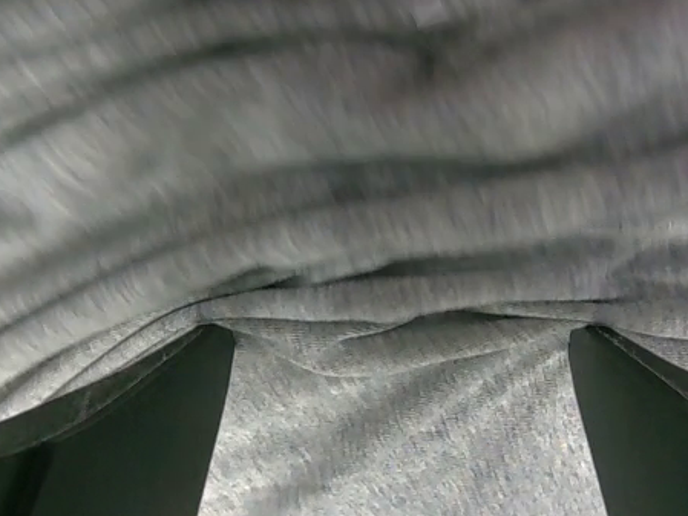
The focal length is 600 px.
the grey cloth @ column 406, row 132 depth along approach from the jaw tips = 1.7cm
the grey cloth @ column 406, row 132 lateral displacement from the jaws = right: 0.2cm
